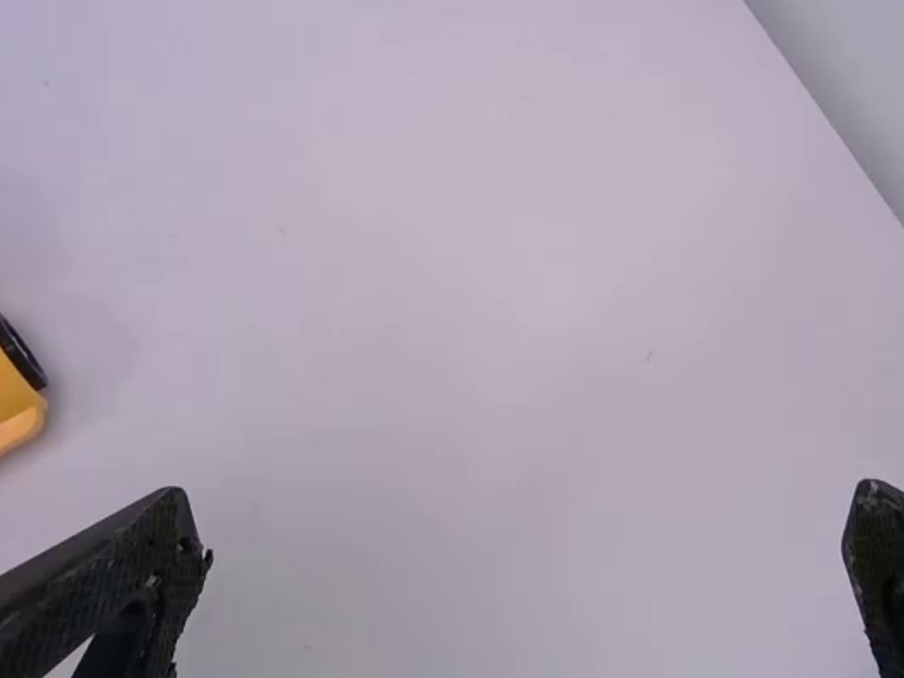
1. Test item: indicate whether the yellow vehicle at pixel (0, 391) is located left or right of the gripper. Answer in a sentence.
To bring the tool in line with the yellow vehicle at pixel (0, 391), nudge it left.
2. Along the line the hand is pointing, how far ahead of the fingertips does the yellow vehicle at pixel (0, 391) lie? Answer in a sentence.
Only counting the approach direction, the yellow vehicle at pixel (0, 391) is forward of the fingertip plane by 7.2 cm.
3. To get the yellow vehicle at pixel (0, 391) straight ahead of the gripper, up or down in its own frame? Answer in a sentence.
To aim directly at the yellow vehicle at pixel (0, 391), the end effector must shift, in its own frame, down.
